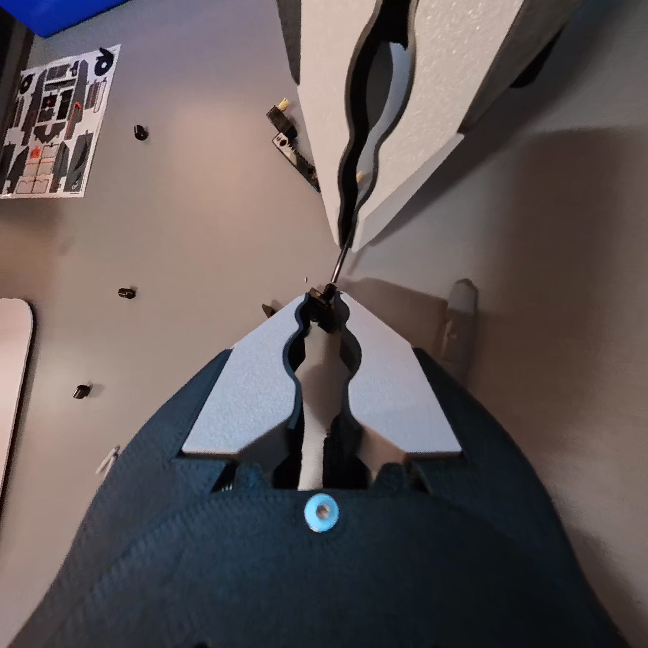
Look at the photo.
The distance from the camera to the black toothed bar located at (294, 158) is 17 centimeters.
From where the picture was taken, the thin black axle located at (338, 264) is about 14 centimeters away.
Of the pair the sticker sheet located at (52, 126) and the small black connector located at (321, 310), the one farther out is the sticker sheet.
From where the picture was taken, the spot at (252, 536) is about 5 centimeters away.
Measured from the camera, the closer of the spot at (549, 200) and the spot at (101, 444) is the spot at (549, 200).
Along the camera's viewing axis, the spot at (92, 392) is 21 centimeters out.
The vector from the small black connector located at (321, 310) to the sticker sheet located at (52, 126) has a length of 35 centimeters.
Of the spot at (121, 319) and the spot at (52, 26), the one farther from the camera is the spot at (52, 26).
